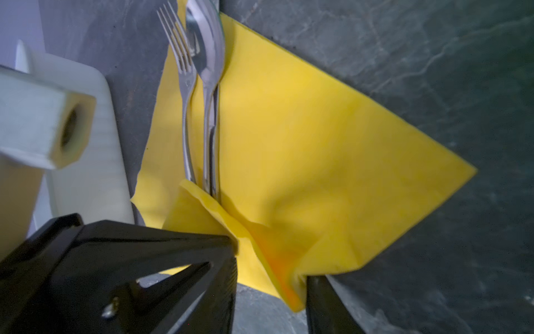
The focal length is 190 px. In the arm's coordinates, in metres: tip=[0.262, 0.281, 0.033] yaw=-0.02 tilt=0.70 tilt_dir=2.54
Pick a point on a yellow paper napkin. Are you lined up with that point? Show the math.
Yellow paper napkin: at (334, 175)
Spot straight below the gripper: (284, 251)
Gap right in the picture ≈ 0.027 m
Gap up in the picture ≈ 0.044 m
Picture right, in the arm's axes = (cos(yaw), sin(yaw)) = (cos(-0.02), sin(-0.02)) = (1.000, -0.020)
Picture up, in the arm's axes = (-sin(yaw), cos(yaw)) = (0.020, 1.000)
Move = gap right · picture right + gap up · picture up = 0.027 · (1.000, -0.020) + 0.044 · (0.020, 1.000) = (0.028, 0.043) m
Target = tip + move = (0.262, 0.281) + (0.028, 0.043) = (0.290, 0.324) m
Length of the move = √(0.028² + 0.043²) = 0.051 m
Lined up (within 0.02 m)? 0.051 ≥ 0.02, so no
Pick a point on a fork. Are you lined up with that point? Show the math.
Fork: at (175, 34)
Spot straight below the gripper: (284, 251)
Gap right in the picture ≈ -0.102 m
Gap up in the picture ≈ 0.139 m
Picture right, in the arm's axes = (cos(yaw), sin(yaw)) = (cos(-0.02), sin(-0.02)) = (1.000, -0.020)
Picture up, in the arm's axes = (-sin(yaw), cos(yaw)) = (0.020, 1.000)
Move = gap right · picture right + gap up · picture up = -0.102 · (1.000, -0.020) + 0.139 · (0.020, 1.000) = (-0.099, 0.141) m
Target = tip + move = (0.262, 0.281) + (-0.099, 0.141) = (0.163, 0.422) m
Length of the move = √((-0.099)² + 0.141²) = 0.172 m
Lined up (within 0.02 m)? 0.172 ≥ 0.02, so no
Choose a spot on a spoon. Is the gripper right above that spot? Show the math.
Spoon: at (203, 20)
Spot straight below the gripper: (284, 251)
Gap right in the picture ≈ -0.047 m
Gap up in the picture ≈ 0.125 m
Picture right, in the arm's axes = (cos(yaw), sin(yaw)) = (cos(-0.02), sin(-0.02)) = (1.000, -0.020)
Picture up, in the arm's axes = (-sin(yaw), cos(yaw)) = (0.020, 1.000)
Move = gap right · picture right + gap up · picture up = -0.047 · (1.000, -0.020) + 0.125 · (0.020, 1.000) = (-0.044, 0.126) m
Target = tip + move = (0.262, 0.281) + (-0.044, 0.126) = (0.218, 0.407) m
Length of the move = √((-0.044)² + 0.126²) = 0.133 m
Lined up (within 0.02 m)? 0.133 ≥ 0.02, so no
